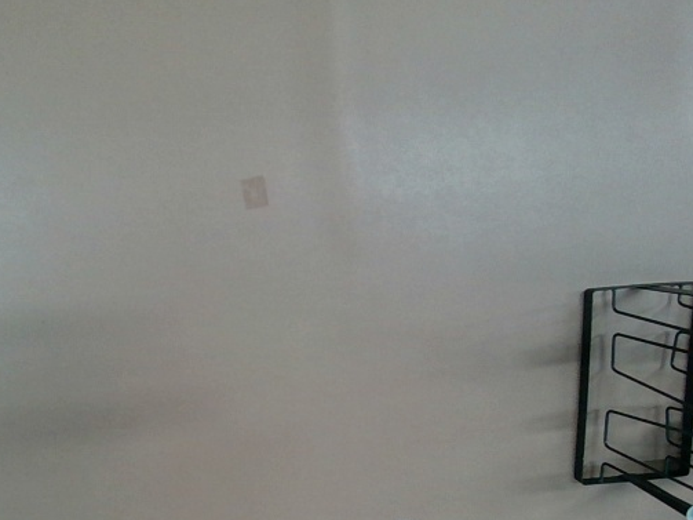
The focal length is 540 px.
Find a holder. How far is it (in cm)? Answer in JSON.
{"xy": [644, 388], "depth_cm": 60.0}
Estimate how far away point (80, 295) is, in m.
0.54
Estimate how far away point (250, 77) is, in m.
0.51
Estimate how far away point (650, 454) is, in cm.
61.6
